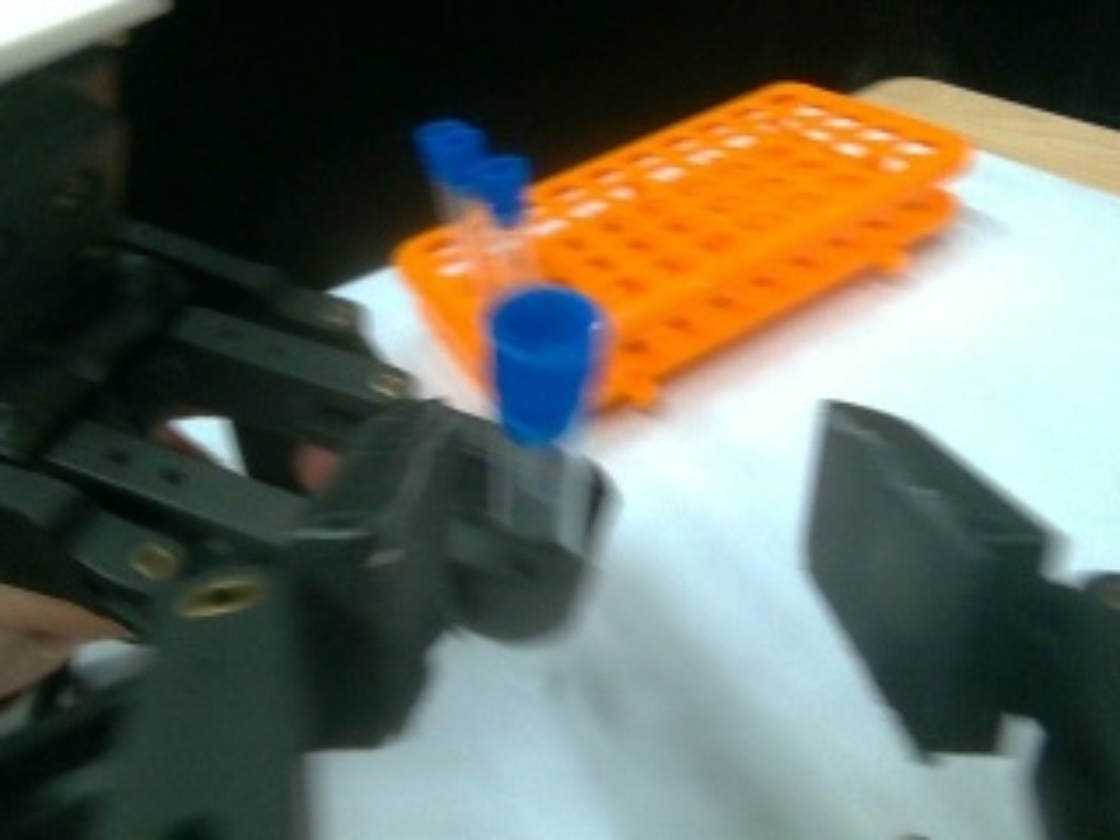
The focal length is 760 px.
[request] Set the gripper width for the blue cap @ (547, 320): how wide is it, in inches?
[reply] My estimate is 0.6 in.
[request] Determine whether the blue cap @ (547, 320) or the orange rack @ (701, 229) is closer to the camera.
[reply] The blue cap, by the look of it.
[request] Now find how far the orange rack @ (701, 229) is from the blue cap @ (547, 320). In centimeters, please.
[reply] Around 23.6 cm.
